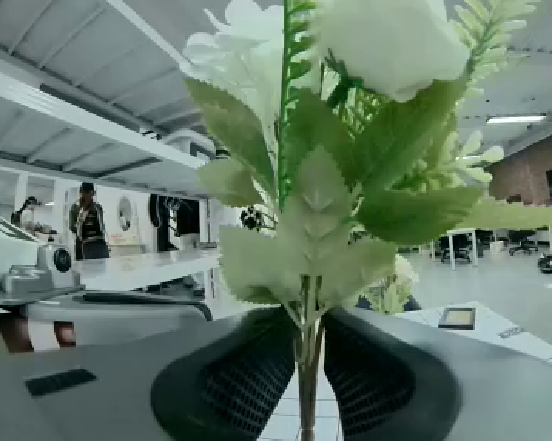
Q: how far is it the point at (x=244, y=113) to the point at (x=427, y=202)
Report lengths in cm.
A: About 8.3 cm.
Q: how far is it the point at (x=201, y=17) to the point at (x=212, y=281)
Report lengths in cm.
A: About 224.7 cm.
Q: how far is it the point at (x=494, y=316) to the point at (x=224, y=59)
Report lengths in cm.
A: About 96.6 cm.
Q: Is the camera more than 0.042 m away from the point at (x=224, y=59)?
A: yes
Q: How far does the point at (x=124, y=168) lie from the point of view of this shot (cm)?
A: I'd estimate 98.1 cm.
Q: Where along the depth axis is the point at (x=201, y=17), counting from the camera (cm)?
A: Looks like 151.6 cm.
